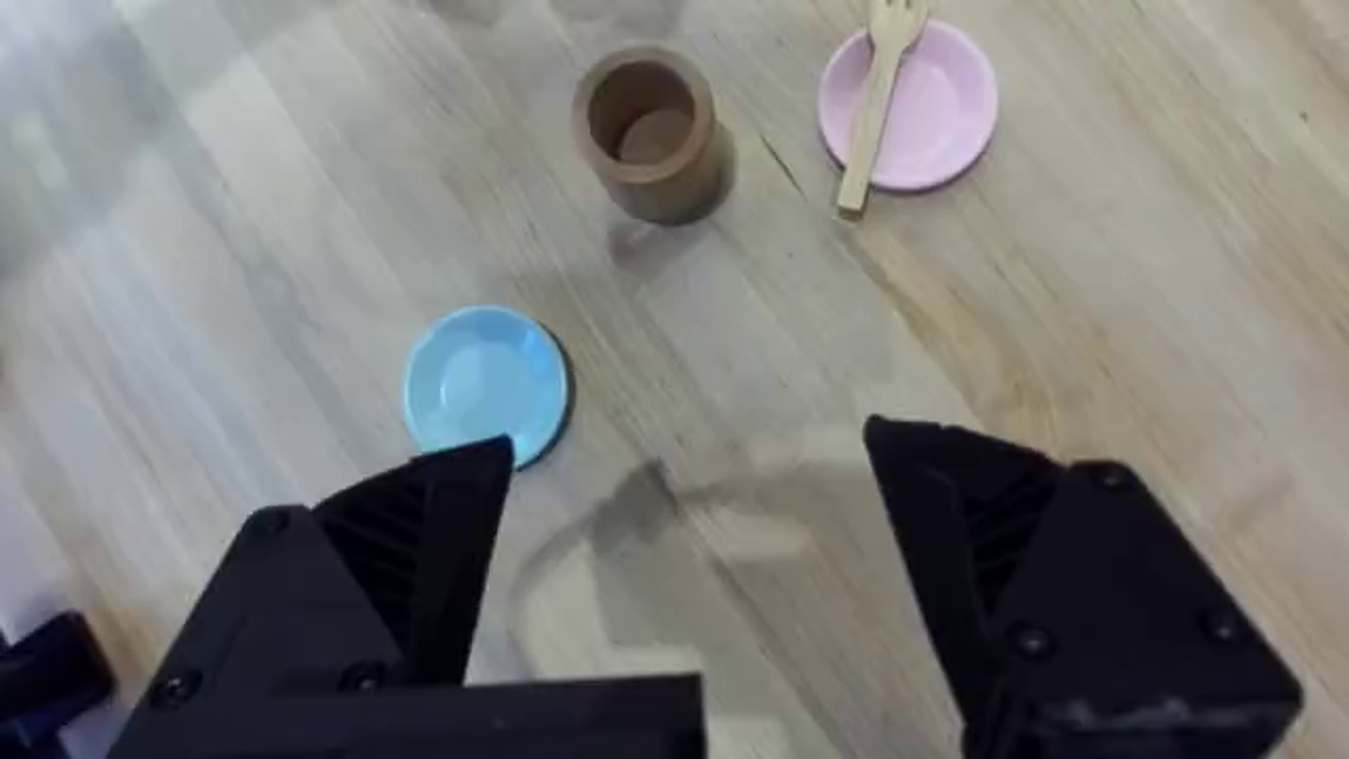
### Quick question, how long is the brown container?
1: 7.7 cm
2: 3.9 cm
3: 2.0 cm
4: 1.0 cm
1

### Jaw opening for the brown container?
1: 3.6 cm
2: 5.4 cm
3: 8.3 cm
2

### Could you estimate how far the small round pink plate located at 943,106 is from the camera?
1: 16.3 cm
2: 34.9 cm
2

